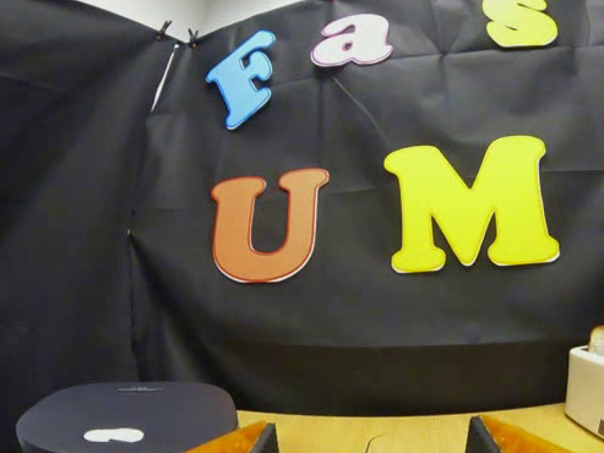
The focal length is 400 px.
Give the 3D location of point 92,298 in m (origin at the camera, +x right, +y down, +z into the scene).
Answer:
(-0.569, 0.197, 0.927)

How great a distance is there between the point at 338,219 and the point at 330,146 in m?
0.21

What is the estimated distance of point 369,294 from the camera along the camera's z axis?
757 mm

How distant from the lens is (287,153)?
95.6 cm

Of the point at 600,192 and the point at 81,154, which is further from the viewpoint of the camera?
the point at 81,154

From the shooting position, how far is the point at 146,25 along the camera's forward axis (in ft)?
3.77

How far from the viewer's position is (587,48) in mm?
623

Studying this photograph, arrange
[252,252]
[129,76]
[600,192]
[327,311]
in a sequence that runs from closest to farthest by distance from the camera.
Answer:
[600,192] < [327,311] < [252,252] < [129,76]

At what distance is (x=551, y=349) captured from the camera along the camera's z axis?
589mm

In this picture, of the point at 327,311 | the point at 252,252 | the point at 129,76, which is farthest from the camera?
the point at 129,76

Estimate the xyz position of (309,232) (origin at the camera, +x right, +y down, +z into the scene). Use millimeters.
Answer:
(16, 14, 859)

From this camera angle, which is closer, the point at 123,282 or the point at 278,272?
the point at 278,272

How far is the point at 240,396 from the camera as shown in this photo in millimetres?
829

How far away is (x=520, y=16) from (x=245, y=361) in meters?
1.14

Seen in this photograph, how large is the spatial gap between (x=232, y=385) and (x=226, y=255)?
1.150 ft

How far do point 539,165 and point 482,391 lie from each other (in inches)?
20.55

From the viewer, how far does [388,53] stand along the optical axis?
87.7 cm

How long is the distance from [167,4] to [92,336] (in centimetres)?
172.0

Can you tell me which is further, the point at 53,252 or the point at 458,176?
the point at 53,252

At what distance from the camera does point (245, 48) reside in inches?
44.34

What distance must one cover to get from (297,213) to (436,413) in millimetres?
578

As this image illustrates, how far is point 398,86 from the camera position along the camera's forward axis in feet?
2.74

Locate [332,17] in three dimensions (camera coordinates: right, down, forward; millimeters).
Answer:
(58, -703, 1007)
